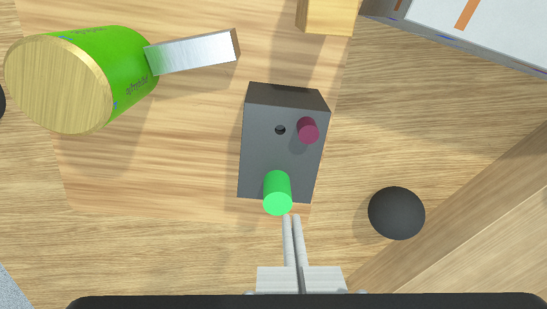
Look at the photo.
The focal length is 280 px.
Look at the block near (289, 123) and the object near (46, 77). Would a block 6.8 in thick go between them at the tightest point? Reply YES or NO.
NO
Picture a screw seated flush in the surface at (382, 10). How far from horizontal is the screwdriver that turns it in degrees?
0
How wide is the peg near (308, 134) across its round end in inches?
0.7
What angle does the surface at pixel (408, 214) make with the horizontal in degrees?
36
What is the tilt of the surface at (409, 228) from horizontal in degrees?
7
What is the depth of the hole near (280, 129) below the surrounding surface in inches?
0.4
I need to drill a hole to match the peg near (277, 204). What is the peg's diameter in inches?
1.0
